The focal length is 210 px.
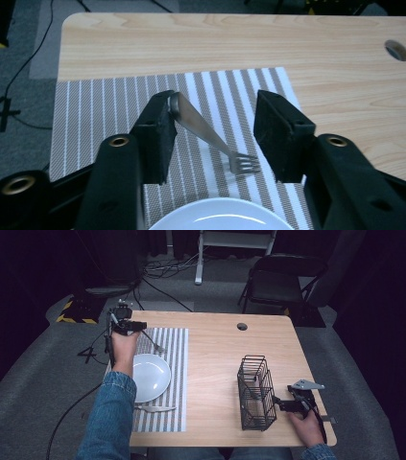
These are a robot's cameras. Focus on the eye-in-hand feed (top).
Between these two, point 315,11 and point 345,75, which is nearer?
point 345,75

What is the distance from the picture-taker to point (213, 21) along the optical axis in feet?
1.06

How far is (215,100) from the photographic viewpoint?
267 millimetres

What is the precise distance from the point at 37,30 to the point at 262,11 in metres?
1.28

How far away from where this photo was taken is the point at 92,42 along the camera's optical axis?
271 mm

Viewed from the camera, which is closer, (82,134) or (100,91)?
(82,134)

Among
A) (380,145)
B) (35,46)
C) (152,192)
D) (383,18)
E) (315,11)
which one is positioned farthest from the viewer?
(315,11)

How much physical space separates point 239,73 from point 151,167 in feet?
0.77

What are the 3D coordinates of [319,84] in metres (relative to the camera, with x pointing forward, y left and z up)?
(0.310, -0.177, 0.046)

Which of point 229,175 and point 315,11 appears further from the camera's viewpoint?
point 315,11

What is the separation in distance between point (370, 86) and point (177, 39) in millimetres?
310

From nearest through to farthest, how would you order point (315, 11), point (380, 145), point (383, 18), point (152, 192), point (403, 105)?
point (152, 192) < point (380, 145) < point (403, 105) < point (383, 18) < point (315, 11)

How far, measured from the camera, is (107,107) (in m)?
0.24

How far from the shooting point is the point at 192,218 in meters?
0.20

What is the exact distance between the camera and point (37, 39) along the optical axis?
1.00m

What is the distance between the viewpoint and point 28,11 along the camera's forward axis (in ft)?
3.47

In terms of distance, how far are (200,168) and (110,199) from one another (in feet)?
0.60

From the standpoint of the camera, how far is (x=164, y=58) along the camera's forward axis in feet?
0.92

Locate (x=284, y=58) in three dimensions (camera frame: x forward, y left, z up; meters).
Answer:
(0.319, -0.128, 0.087)

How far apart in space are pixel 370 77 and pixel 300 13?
1.28 metres

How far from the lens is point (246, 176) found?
0.766 ft

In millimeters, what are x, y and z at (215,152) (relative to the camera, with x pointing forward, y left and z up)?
(239, -16, -44)

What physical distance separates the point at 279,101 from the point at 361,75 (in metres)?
0.33
